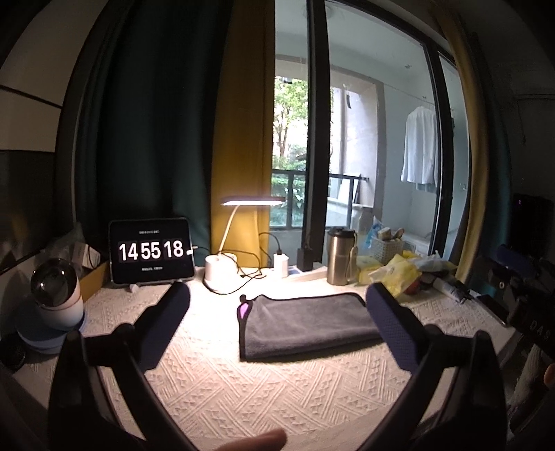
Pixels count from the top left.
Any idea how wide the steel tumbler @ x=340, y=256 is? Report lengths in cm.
6.6 cm.
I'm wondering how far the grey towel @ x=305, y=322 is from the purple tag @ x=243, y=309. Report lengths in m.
0.144 m.
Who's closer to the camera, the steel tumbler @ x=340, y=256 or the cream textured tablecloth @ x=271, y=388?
The cream textured tablecloth.
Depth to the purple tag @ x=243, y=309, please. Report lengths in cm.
45.4 cm.
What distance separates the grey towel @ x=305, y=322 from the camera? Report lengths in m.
0.403 m.
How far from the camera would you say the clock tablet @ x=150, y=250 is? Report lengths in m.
0.514 m.
